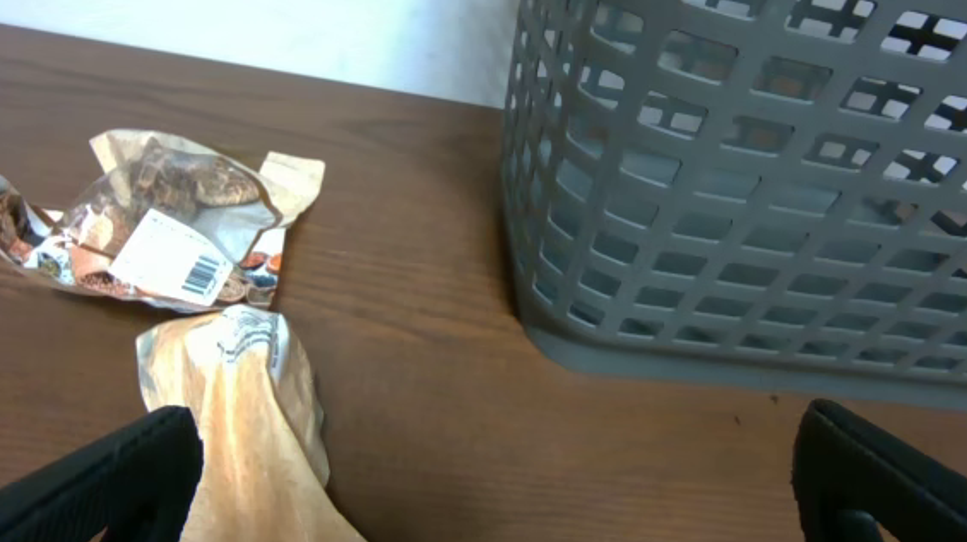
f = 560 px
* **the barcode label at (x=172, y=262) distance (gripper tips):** 0.231 m
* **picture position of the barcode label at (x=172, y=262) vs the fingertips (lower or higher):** higher
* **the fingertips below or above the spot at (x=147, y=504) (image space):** above
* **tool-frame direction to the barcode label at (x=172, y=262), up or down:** down
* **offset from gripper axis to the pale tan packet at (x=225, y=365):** left 0.092 m / down 0.066 m
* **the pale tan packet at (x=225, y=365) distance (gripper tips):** 0.153 m
